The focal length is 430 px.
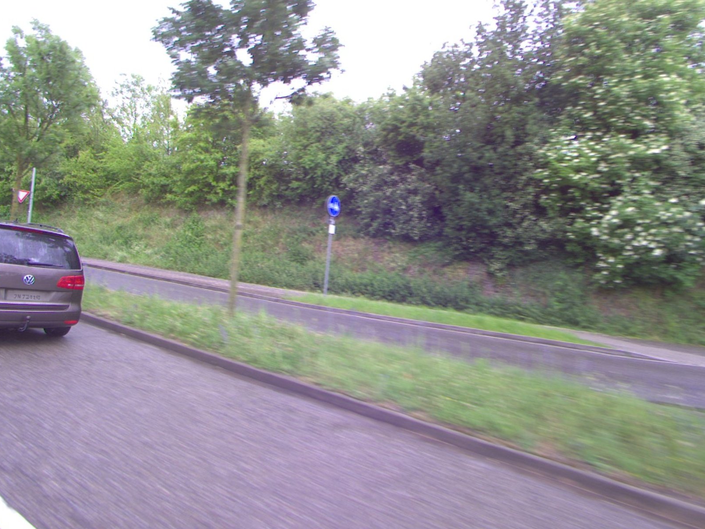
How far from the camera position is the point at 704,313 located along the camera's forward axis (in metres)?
11.9

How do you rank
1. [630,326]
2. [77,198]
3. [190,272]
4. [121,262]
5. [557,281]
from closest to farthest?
[630,326] → [557,281] → [190,272] → [121,262] → [77,198]

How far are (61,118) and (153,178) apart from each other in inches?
492

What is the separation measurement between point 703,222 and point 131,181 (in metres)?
27.8

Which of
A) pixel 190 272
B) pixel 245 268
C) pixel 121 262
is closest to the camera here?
pixel 245 268

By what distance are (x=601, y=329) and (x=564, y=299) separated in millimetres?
1414

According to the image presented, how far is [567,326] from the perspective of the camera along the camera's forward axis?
12.5m

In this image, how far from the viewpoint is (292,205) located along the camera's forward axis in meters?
20.8

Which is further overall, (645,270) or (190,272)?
(190,272)

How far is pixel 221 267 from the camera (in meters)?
19.1

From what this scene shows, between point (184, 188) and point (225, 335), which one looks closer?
point (225, 335)

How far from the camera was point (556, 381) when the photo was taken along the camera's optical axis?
5099 millimetres

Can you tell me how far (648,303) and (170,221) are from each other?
21.6 meters

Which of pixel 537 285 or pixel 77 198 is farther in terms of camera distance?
pixel 77 198

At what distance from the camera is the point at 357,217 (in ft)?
61.3

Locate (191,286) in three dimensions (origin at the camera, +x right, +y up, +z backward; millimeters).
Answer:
(-5447, -730, -14919)

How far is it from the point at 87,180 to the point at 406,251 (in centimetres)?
2165

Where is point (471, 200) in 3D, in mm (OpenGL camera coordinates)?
(3792, 1956, -13786)

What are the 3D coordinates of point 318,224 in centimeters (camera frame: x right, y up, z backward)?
(-150, 168, -1921)

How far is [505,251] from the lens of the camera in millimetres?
14715

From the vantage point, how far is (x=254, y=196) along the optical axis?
22.0 m

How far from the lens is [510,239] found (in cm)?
1435

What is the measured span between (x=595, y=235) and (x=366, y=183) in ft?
29.4
